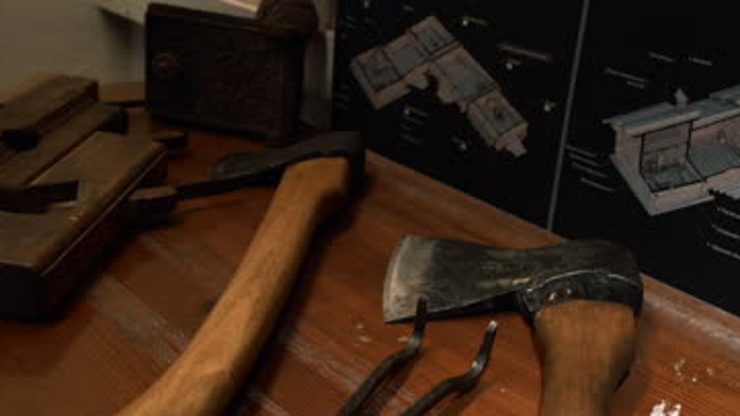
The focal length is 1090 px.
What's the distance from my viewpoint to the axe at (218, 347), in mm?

Around 670 mm.

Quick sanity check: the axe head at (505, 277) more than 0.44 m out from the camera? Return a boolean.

true

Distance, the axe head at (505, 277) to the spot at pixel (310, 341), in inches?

Straight line: 6.0 in.

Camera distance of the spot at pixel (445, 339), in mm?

It's roughly 764 mm from the lens.

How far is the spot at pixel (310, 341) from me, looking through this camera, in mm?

Looks like 750 mm.

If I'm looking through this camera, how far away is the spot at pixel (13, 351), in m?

Approximately 0.696 m.

